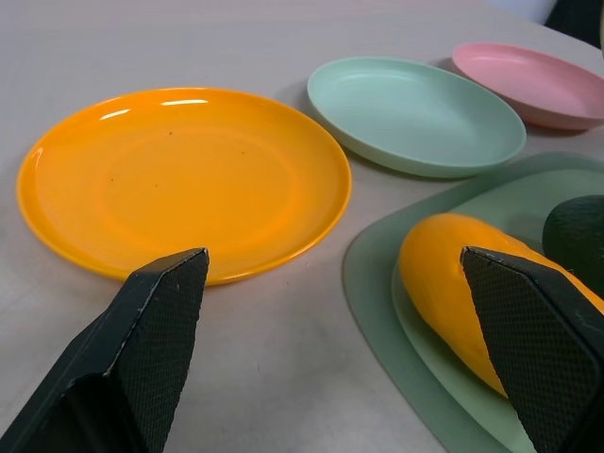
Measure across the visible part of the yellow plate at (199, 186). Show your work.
True span ≈ 19.0 cm
Opposite edges: (17, 175), (350, 196)
Span in the image = sqrt((350 - 17)^2 + (196 - 175)^2) = 334 px
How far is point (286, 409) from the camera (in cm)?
15.3
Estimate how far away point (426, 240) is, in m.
0.160
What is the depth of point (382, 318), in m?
0.185
